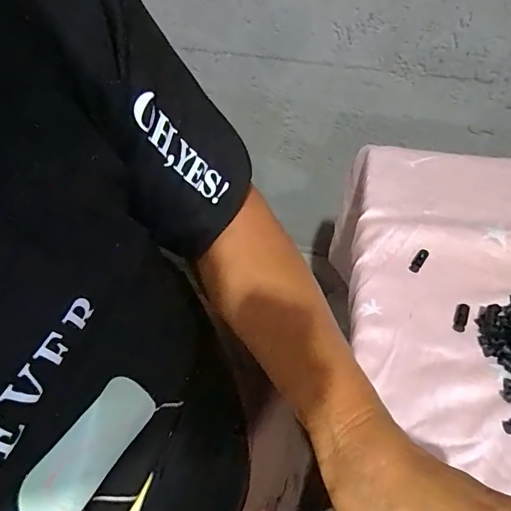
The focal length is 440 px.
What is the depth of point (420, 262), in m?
0.41
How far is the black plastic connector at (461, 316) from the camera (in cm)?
37.4
